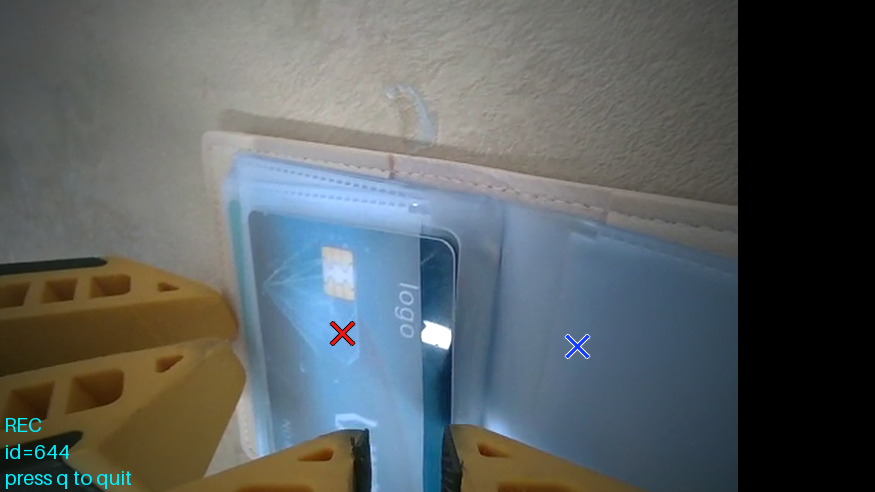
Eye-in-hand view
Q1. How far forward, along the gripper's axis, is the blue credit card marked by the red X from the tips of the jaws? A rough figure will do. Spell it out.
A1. twenty-six millimetres

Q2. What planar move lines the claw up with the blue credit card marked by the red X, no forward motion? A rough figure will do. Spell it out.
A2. left: fifteen millimetres / up: eight millimetres

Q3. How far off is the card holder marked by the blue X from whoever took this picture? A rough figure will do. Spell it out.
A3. ninety-four millimetres

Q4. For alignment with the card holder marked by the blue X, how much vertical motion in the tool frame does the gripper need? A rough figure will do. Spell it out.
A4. up: seventeen millimetres

